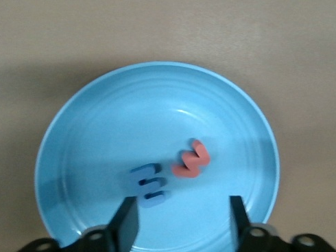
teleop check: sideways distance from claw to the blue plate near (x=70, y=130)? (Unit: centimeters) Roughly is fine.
Left by 9 cm

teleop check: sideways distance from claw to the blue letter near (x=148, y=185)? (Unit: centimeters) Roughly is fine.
Left by 3 cm

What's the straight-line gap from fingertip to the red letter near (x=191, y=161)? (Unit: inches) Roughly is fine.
3 in

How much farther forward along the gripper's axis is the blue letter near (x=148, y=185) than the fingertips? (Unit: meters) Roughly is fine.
0.07 m

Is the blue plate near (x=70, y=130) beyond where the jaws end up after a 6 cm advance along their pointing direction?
No

